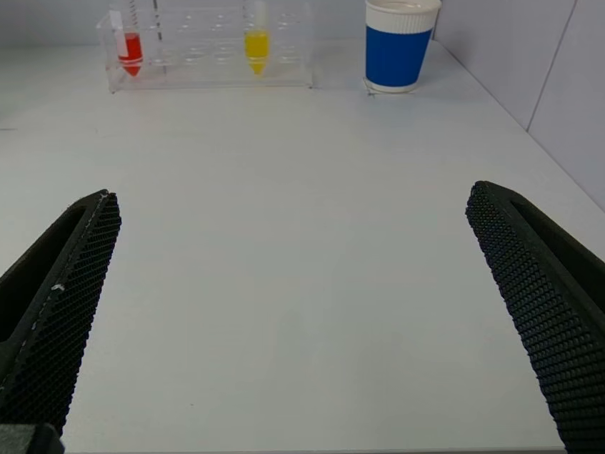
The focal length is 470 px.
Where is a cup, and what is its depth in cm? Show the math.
Pixel: (401, 12)
Endpoints: (366, 42), (428, 42)
Size in pixels = 428 - 366 = 62 px
Physical size: about 6.4 cm
Depth = focal length * physical size / size in pixels = 470 * 6.4 / 62 = 48.5 cm
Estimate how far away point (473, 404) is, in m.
0.23
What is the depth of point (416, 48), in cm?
48.6
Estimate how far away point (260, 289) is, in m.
0.29
